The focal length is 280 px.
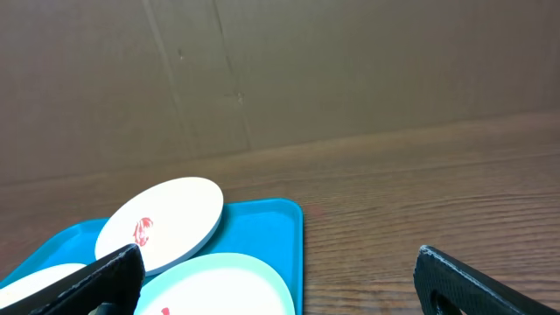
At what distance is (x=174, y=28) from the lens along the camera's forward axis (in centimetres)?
55.5

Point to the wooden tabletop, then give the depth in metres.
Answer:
(437, 192), 0.383 metres

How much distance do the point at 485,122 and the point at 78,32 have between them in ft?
2.73

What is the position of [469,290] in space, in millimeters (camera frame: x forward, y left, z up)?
(68, -47, -33)

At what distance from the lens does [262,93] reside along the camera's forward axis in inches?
23.08

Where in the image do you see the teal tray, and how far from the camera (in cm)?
(283, 220), 39.9 cm

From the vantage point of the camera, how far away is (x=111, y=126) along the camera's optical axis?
0.67 m

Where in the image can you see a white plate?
(171, 214)

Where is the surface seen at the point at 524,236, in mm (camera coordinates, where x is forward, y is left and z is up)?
(296, -260, -84)

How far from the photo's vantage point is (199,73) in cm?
58.7

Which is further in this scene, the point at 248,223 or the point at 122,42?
the point at 122,42

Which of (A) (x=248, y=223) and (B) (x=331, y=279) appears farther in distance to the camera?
(A) (x=248, y=223)

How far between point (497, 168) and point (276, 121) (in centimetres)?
39.0

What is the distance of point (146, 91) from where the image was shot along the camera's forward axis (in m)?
0.62

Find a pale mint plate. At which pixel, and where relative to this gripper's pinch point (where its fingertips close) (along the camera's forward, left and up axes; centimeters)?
(224, 279), offset (22.3, 5.9, -10.4)

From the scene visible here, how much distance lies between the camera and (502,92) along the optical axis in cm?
51.6

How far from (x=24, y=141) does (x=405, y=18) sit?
931mm

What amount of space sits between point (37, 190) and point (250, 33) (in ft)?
2.12

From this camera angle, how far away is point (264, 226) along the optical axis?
0.40 meters

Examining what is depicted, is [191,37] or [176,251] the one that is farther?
[191,37]

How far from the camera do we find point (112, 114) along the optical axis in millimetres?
656

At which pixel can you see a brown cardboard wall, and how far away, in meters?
(350, 70), 0.542 meters
